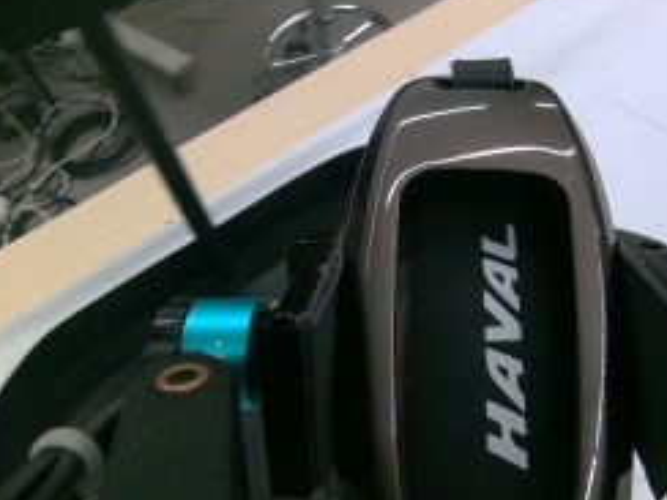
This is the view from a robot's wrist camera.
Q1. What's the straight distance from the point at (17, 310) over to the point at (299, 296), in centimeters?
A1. Around 35.5 cm

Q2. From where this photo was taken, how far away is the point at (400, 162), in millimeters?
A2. Around 96 mm

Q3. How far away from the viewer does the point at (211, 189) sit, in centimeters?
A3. Around 42.3 cm

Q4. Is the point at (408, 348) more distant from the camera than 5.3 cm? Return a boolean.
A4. True

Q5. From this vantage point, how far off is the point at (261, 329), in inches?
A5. Around 3.0 in

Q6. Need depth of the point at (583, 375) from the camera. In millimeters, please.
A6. Around 82 mm

